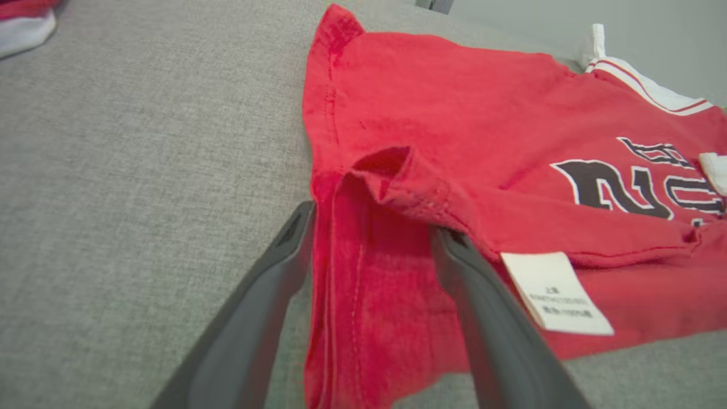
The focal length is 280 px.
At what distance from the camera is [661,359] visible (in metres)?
0.12

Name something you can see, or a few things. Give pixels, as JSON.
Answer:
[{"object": "white tag", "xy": [557, 292]}]

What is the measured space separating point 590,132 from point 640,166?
0.122ft

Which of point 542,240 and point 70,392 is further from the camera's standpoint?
point 542,240

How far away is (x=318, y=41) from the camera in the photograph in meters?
0.17

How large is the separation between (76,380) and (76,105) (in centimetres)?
11.6

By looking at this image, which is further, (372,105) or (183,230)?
(372,105)

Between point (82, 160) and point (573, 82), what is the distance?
0.32 metres

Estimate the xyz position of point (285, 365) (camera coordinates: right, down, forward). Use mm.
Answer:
(-25, 55, 89)

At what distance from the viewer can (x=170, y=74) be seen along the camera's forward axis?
0.468ft

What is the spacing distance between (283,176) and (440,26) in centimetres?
23.6

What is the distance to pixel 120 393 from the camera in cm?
7.5

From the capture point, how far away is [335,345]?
0.09m

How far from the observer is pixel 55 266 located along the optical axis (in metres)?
0.09

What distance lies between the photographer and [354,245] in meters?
0.11

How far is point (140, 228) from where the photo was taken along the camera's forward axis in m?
0.10

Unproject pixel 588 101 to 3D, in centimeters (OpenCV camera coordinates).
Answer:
(17.9, -7.5, 21.2)

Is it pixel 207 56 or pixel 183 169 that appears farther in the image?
pixel 207 56
